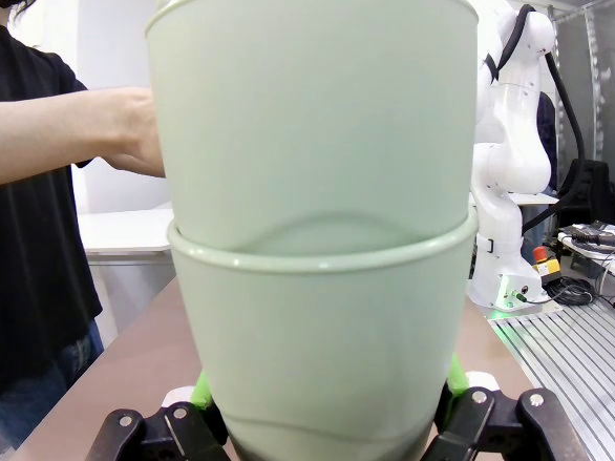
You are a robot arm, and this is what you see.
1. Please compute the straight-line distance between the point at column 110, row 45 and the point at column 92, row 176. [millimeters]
863 mm
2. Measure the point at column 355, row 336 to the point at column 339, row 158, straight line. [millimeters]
35 mm
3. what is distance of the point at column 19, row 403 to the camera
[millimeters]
457 mm
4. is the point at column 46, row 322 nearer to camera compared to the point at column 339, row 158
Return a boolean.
false
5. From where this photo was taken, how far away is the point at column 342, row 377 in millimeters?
76 mm
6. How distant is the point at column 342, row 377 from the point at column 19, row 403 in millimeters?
672 mm
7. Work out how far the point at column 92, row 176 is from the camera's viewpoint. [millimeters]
1782 mm
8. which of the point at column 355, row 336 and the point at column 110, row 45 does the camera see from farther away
the point at column 110, row 45
